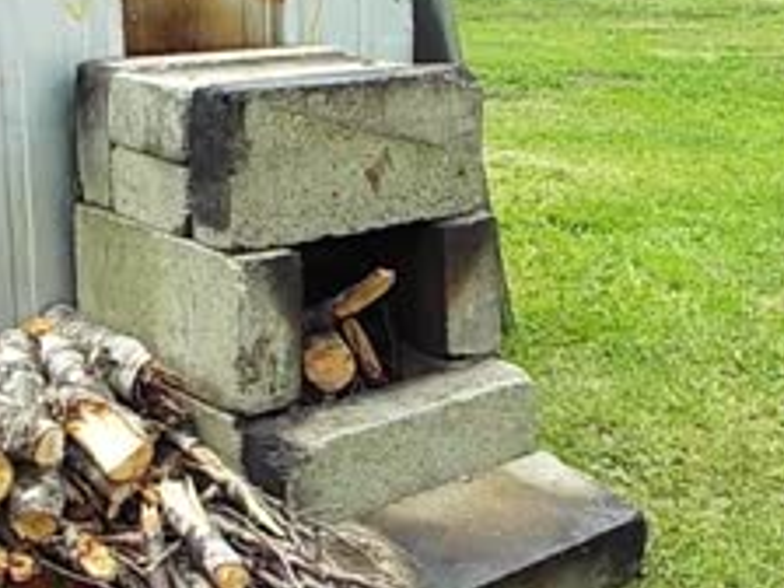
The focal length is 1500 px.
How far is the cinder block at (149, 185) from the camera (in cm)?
218.6
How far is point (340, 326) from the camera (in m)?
2.373
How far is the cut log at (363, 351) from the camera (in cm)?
239.5
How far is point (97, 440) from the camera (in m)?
1.963
